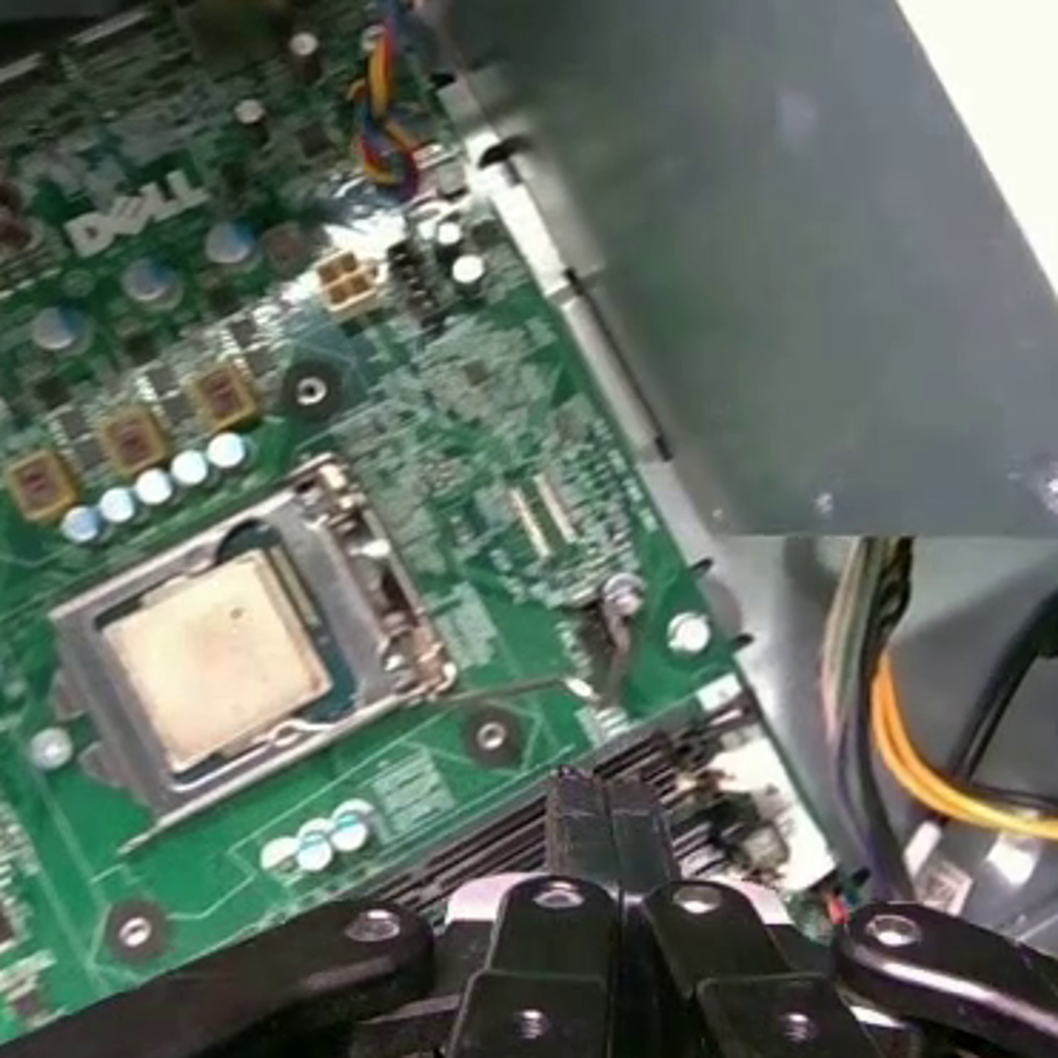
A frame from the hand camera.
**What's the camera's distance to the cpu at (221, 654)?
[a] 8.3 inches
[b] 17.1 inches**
a

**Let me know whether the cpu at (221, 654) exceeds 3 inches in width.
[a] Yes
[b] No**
b

